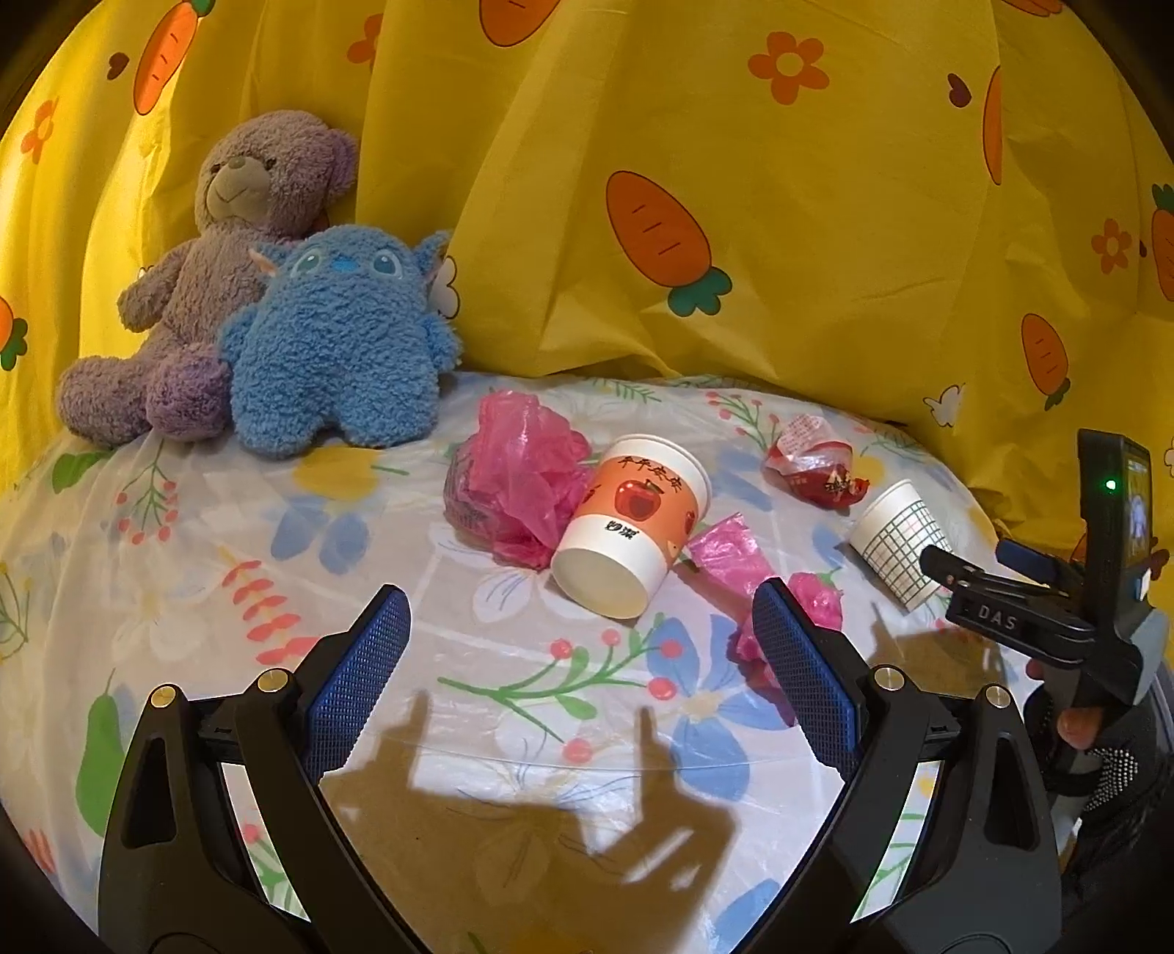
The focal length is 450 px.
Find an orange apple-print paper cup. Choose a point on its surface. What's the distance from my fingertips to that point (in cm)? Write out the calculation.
Where the fingertips would meet: pixel (580, 584), depth: about 13.1 cm
Orange apple-print paper cup: pixel (632, 525), depth: about 20.5 cm
Ahead = object depth - fingertip depth = 20.5 - 13.1 = 7.4 cm
Right of the fingertips: about 2.4 cm
Down from the fingertips: about -0.8 cm
Total distance = sqrt(ahead^2 + right^2 + down^2) = sqrt(7.4^2 + 2.4^2 + (-0.8)^2) = 7.8 cm
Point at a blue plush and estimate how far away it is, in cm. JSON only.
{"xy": [342, 335], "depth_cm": 27.2}
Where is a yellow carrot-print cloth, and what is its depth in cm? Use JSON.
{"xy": [734, 184], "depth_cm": 33.5}
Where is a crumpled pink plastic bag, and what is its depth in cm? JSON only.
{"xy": [518, 478], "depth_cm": 21.1}
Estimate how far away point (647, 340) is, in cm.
43.7
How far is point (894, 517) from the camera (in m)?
0.251
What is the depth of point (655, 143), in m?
0.317
